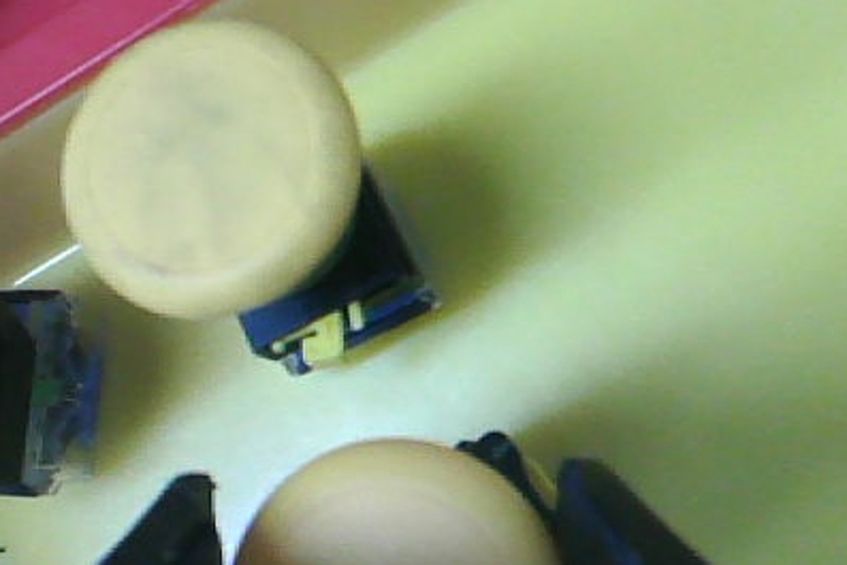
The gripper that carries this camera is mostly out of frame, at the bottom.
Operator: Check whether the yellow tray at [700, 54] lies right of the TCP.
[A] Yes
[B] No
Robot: A
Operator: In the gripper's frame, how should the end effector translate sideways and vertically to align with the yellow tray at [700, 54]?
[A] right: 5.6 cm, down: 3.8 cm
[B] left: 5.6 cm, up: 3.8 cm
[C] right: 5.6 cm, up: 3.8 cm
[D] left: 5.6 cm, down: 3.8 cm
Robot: C
